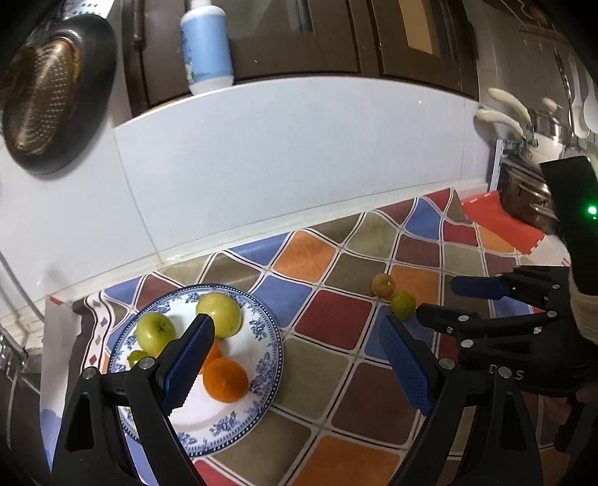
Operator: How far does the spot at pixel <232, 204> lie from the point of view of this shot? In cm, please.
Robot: approx. 29.0 centimeters
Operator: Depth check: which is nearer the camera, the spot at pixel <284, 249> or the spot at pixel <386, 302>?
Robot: the spot at pixel <386, 302>
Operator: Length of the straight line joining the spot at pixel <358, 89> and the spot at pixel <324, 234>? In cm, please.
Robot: approx. 21.4 centimeters
